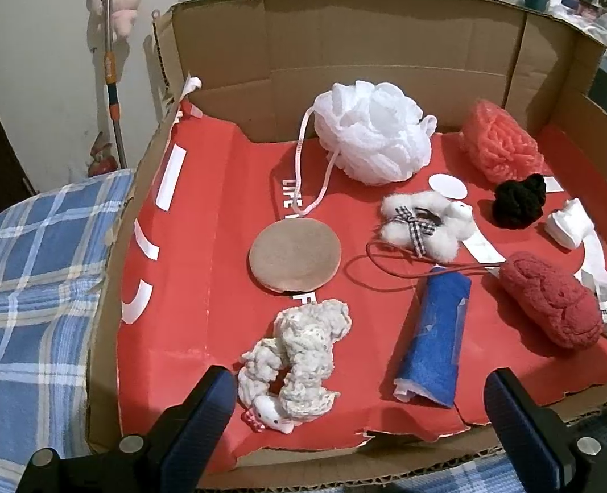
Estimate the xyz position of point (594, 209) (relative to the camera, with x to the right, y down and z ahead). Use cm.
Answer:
(24.5, -3.8, 22.4)

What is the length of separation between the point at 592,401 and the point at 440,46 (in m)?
0.27

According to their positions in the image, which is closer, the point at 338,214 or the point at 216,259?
the point at 216,259

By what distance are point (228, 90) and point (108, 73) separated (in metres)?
0.86

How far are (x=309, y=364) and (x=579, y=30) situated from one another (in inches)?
13.66

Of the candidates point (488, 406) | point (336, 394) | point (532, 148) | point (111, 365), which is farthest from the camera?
point (532, 148)

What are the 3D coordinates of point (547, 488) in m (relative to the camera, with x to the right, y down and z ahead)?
(0.051, 0.053, 0.049)

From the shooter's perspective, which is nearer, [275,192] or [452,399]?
[452,399]

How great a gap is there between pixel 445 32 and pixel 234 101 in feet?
0.58

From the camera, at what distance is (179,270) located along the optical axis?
180mm

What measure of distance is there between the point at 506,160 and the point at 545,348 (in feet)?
0.48

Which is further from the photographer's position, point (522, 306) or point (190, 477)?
point (522, 306)

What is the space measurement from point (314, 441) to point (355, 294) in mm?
84

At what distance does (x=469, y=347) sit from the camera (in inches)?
6.42

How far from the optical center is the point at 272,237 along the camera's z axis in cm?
21.3

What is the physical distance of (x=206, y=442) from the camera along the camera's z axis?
8.4cm

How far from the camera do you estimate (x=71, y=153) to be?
3.751 feet

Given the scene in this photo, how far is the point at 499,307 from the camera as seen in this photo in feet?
0.58

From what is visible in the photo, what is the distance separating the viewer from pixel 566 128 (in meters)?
0.26

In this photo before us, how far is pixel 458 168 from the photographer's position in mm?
266

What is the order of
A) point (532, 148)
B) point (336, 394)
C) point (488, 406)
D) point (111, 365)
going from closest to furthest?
point (488, 406)
point (111, 365)
point (336, 394)
point (532, 148)

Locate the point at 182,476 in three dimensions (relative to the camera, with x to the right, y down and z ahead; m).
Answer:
(-0.031, 0.053, 0.067)

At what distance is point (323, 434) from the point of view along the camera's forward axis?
0.14m
